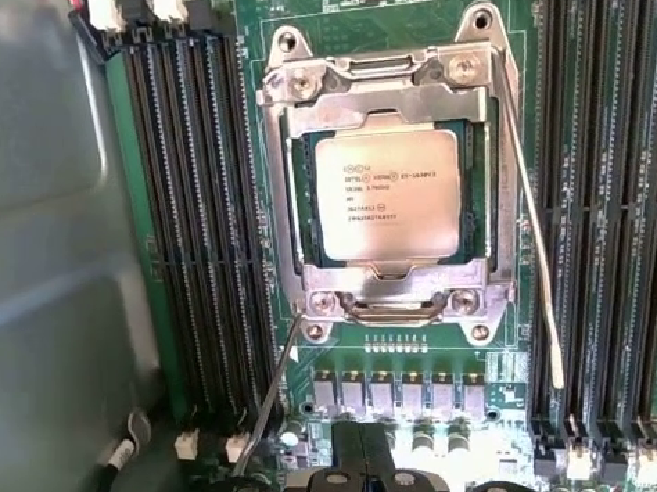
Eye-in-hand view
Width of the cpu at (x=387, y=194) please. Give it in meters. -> 0.044
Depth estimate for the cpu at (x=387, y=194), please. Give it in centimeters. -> 16.7
